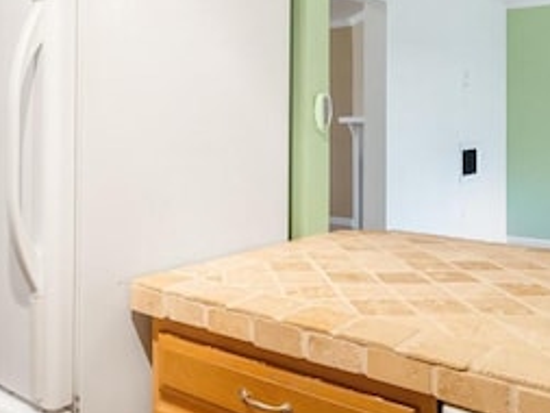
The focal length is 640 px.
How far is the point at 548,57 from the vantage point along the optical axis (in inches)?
265

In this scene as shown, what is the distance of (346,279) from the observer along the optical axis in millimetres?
1405

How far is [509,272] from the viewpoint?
58.3 inches

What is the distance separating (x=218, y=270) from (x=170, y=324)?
7.1 inches

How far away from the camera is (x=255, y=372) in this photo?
47.3 inches

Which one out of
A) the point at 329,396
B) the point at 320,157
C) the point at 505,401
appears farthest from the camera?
the point at 320,157

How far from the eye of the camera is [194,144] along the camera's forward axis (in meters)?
1.51

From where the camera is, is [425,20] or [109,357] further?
[425,20]

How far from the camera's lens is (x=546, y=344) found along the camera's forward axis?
1.04 meters

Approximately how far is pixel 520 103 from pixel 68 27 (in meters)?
6.54

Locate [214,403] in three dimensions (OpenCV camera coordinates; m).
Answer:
(-0.12, 0.36, 1.28)

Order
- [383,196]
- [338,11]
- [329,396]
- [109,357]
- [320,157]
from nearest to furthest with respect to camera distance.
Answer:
1. [329,396]
2. [109,357]
3. [320,157]
4. [383,196]
5. [338,11]

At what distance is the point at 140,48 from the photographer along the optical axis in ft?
4.41

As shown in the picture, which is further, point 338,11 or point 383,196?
point 338,11

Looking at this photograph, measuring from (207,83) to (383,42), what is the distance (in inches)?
131

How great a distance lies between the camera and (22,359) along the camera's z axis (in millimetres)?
1299

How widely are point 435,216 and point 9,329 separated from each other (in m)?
4.61

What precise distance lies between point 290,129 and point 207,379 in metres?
0.86

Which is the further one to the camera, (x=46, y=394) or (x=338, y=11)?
(x=338, y=11)

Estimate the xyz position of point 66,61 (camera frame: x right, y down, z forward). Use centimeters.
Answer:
(-42, -29, 121)

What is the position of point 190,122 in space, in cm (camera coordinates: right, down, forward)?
(-20, -20, 149)

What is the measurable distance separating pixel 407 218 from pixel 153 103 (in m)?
3.85

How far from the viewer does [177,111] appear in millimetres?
1450
